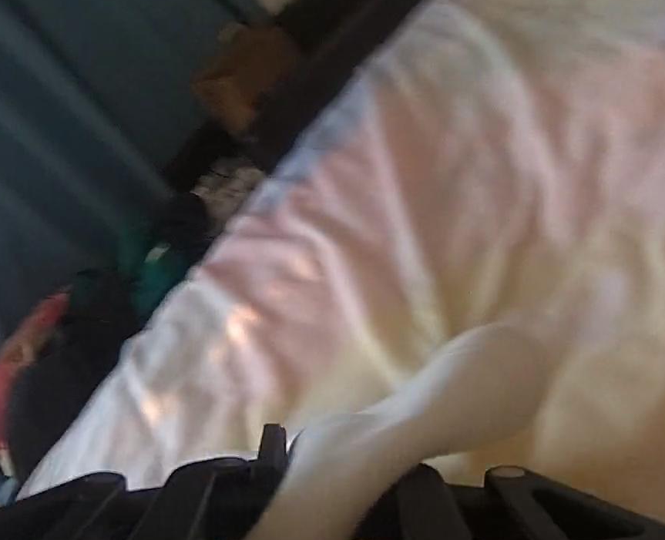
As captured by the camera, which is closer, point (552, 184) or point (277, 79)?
point (552, 184)

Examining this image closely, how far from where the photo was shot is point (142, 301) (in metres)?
1.019

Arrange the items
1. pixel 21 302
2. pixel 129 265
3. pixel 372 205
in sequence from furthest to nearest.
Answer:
pixel 21 302 → pixel 129 265 → pixel 372 205

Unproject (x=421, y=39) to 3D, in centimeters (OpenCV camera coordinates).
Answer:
(10.0, -25.5, 59.2)

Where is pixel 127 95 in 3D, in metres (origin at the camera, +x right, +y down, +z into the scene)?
(-0.573, -0.504, 1.496)

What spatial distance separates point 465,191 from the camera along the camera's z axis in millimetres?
351

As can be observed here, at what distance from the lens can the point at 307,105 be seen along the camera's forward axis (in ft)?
3.406

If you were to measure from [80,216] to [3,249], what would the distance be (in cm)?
22.9

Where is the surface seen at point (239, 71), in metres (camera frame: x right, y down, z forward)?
(-0.228, -0.501, 1.362)

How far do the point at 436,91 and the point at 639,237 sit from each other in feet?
0.934

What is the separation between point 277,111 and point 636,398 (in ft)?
3.022

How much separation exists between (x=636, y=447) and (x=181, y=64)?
1650 mm

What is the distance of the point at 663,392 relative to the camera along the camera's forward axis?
18.0 cm

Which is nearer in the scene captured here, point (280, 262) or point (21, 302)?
point (280, 262)

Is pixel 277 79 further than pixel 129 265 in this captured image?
Yes

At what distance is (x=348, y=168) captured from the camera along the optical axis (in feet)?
1.587

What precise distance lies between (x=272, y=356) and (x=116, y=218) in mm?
1258

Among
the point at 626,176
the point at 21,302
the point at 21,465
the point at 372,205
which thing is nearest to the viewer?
the point at 626,176

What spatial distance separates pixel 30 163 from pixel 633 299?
149.6 centimetres

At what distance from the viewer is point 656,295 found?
0.209 meters

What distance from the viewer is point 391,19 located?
113.2 centimetres

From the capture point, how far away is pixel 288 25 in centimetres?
148.8

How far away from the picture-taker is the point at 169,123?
1566 millimetres
